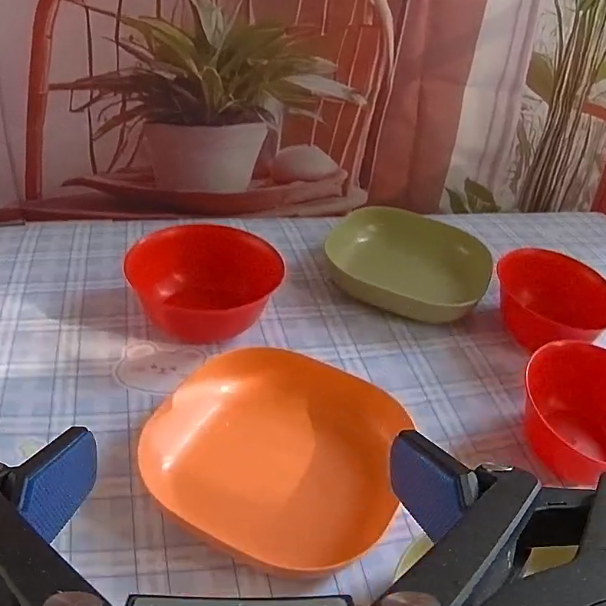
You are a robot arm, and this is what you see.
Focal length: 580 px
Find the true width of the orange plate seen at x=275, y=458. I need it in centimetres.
15.0 centimetres, roughly.
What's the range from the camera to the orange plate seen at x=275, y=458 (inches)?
That's 13.5 inches.
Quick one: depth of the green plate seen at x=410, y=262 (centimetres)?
It's about 53.0 centimetres away.
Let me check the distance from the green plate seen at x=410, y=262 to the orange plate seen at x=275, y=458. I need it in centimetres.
About 27.0 centimetres.
